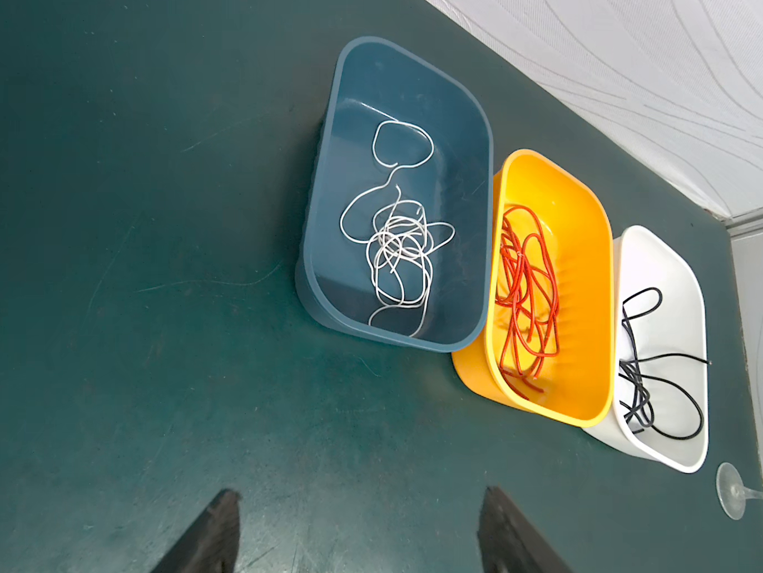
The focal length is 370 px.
How far forward until the jaws are level with the blue bin at (384,86)? (Unit: mm) Reply in plain English. The blue bin at (384,86): 340mm.
How far are the gripper fingertips from the glossy yellow bin at (533,183)? (Unit: mm) Reply in plain English. About 409mm.
Where is the blue bin at (384,86) left-right relative to the gripper fingers, and how far? (Unit: mm) Reply in plain English. 24mm to the right, approximately.
